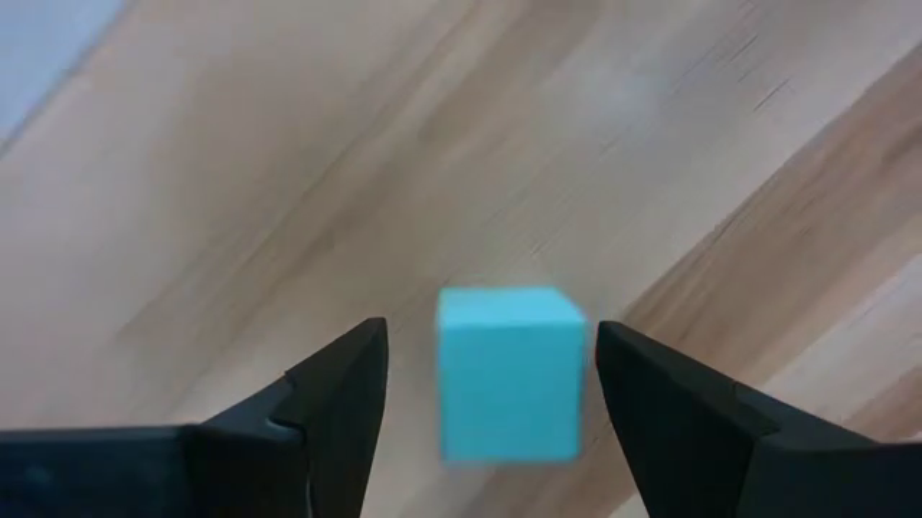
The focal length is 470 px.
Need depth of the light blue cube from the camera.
around 91 mm
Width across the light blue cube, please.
around 29 mm
